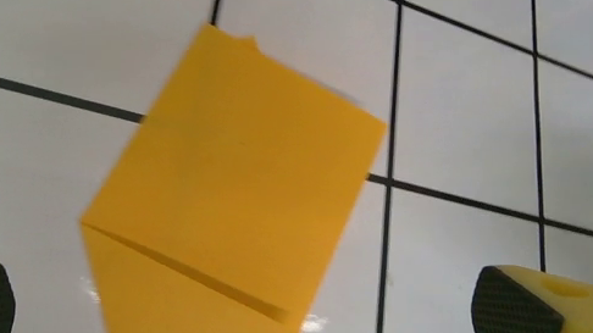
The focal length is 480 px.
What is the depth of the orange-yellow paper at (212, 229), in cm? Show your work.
Actual span ≈ 9.9 cm
Endpoints: (104, 186), (322, 274)
Span in the image = √((322 − 104)² + (274 − 186)²) = 235 px
Distance = focal length × actual span / span in the image = 480 × 9.9 / 235 = 20.2 cm
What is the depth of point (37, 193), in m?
0.175
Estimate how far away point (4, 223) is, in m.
0.169
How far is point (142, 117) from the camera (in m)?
0.196
